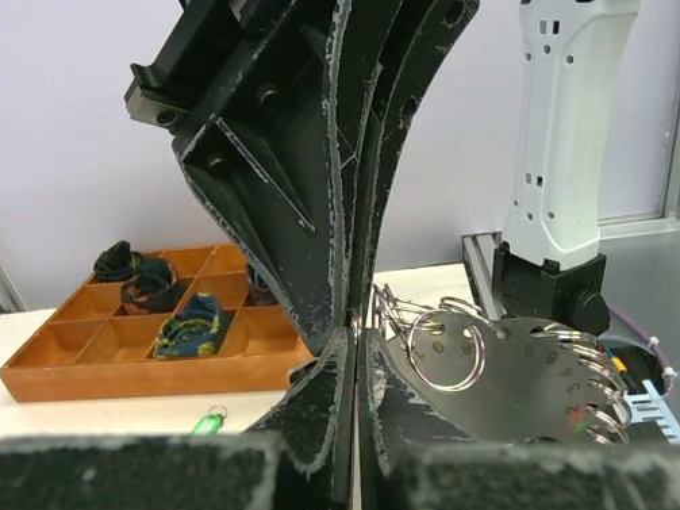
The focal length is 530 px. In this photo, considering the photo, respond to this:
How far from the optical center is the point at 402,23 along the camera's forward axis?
0.496ft

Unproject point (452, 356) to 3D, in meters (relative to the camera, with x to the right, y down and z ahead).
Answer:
(0.033, 0.030, 0.152)

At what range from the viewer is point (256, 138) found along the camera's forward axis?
0.17 m

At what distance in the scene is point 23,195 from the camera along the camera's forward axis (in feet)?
2.56

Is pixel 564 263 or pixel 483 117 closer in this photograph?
pixel 564 263

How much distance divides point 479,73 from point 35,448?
709 millimetres

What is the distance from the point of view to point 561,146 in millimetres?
364

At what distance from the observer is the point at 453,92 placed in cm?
68.3

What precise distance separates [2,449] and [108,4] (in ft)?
2.43

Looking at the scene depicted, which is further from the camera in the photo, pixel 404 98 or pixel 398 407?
pixel 404 98

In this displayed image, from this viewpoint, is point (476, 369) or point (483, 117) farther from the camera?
point (483, 117)

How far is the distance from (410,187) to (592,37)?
0.43 metres

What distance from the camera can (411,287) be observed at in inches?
27.09

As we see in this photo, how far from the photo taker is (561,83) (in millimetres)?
347

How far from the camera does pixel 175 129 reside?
0.18 m

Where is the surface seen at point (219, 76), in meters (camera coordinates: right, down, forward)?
(-0.036, -0.054, 0.163)

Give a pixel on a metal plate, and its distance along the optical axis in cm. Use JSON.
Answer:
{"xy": [519, 379], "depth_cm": 15.3}

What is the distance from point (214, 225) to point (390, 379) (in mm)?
718
